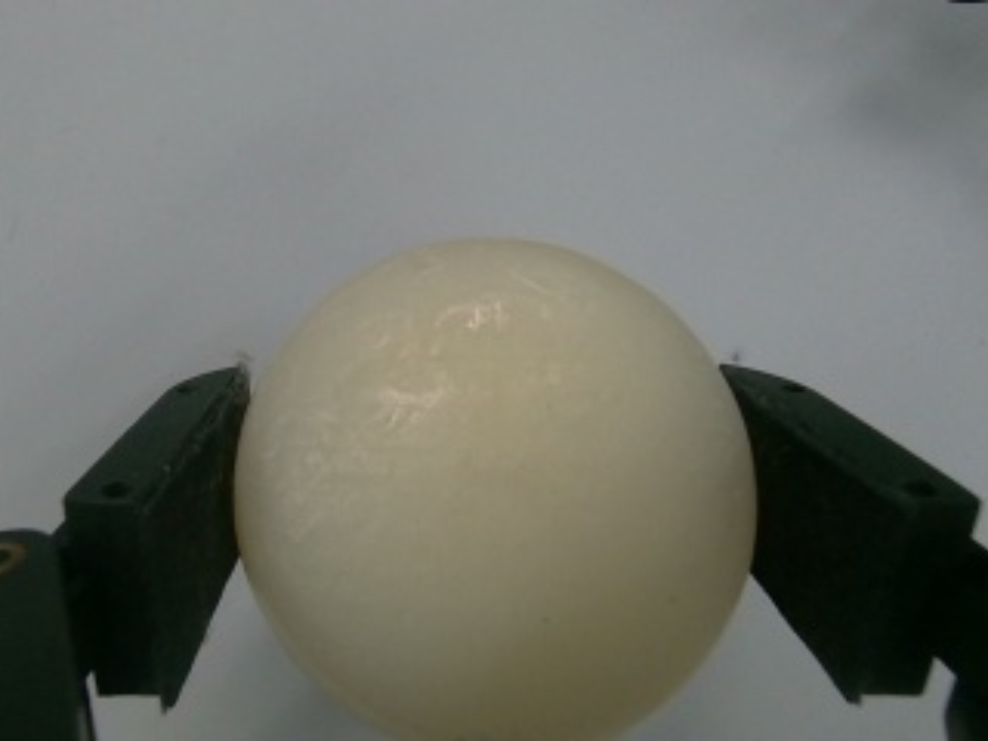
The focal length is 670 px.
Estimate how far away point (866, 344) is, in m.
0.164
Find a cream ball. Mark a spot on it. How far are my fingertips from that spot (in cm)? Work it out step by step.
Where the fingertips would meet: at (468, 415), depth ≈ 11.4 cm
Cream ball: at (495, 495), depth ≈ 7.1 cm
Ahead = object depth − fingertip depth = 7.1 − 11.4 = -4.3 cm
Right of the fingertips ≈ -0.1 cm
Down from the fingertips ≈ 0.6 cm
Distance = √(ahead² + right² + down²) = √((-4.3)² + (-0.1)² + 0.6²) = 4.3 cm
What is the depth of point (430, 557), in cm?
7.1
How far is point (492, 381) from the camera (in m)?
0.073
